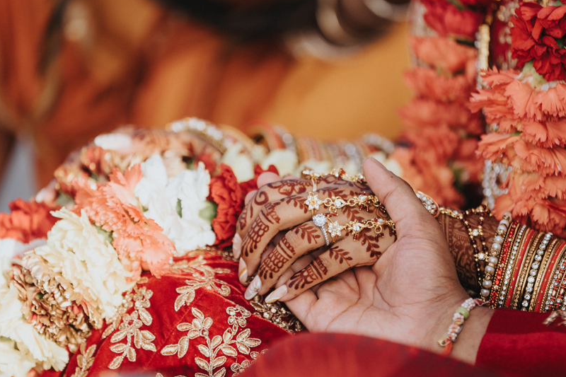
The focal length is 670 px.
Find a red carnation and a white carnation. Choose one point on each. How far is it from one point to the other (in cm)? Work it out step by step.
Red carnation: pixel (557, 40), depth ≈ 41.9 cm
White carnation: pixel (85, 263), depth ≈ 39.4 cm
Difference in the image plane ≈ 31.8 cm
Depth difference = 41.9 − 39.4 = 2.5 cm
Total distance = √(difference in the image plane² + depth difference²) = √(31.8² + 2.5²) = 31.9 cm
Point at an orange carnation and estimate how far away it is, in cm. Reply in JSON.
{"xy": [126, 222], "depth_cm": 40.7}
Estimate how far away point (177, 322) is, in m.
0.397
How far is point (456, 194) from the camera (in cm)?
59.6
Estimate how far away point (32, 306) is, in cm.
39.1
